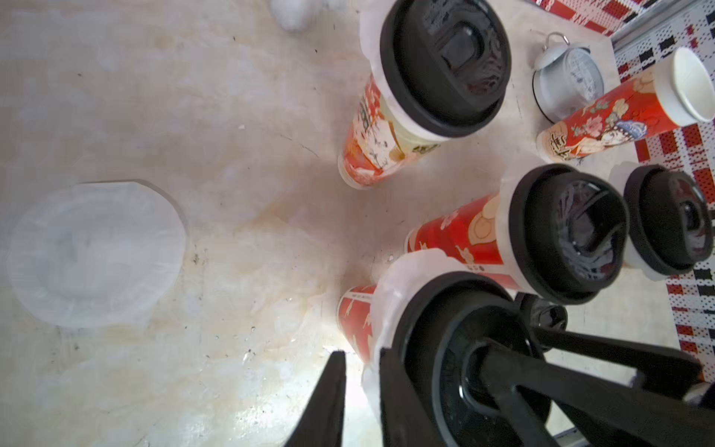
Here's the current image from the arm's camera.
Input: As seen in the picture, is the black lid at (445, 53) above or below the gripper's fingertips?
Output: above
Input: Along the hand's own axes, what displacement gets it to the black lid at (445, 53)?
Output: right 4.8 centimetres, up 10.3 centimetres, forward 10.4 centimetres
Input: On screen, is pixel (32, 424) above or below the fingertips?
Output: below
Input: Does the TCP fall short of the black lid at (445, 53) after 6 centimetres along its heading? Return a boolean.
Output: true
